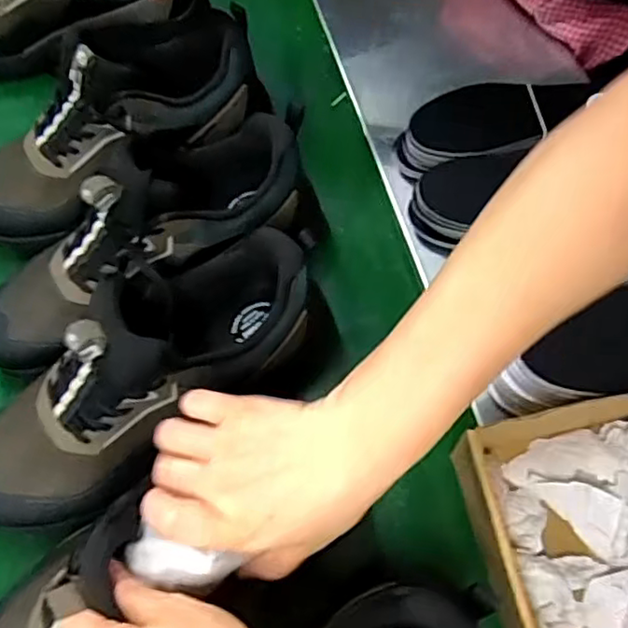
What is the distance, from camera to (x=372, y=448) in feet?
1.057

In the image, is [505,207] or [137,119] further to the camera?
[137,119]

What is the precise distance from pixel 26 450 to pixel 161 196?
21.0cm

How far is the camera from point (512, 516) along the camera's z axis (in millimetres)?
455

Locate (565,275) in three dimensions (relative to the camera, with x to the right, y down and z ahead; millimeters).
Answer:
(121, -19, 300)

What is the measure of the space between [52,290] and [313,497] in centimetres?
29.4

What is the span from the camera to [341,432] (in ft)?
1.073

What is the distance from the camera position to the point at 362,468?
0.324 metres

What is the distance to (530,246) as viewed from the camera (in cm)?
29.6

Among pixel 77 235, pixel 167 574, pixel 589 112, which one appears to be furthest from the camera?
pixel 77 235

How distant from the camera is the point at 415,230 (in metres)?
0.555

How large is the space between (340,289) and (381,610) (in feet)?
0.902

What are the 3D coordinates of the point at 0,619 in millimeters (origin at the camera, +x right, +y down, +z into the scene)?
(-216, 209, 434)

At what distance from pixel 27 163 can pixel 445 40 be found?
454 millimetres

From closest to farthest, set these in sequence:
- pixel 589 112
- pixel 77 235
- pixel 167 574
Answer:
pixel 589 112, pixel 167 574, pixel 77 235

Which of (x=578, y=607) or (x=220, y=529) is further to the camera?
(x=578, y=607)

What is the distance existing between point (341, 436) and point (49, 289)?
29.7 centimetres

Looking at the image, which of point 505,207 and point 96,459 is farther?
point 96,459

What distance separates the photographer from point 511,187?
313mm

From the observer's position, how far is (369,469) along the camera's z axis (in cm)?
32.3

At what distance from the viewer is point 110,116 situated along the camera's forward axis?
511mm

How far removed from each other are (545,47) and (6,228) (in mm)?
573

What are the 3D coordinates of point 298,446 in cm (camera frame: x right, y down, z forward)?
(-0.9, 7.0, 33.2)
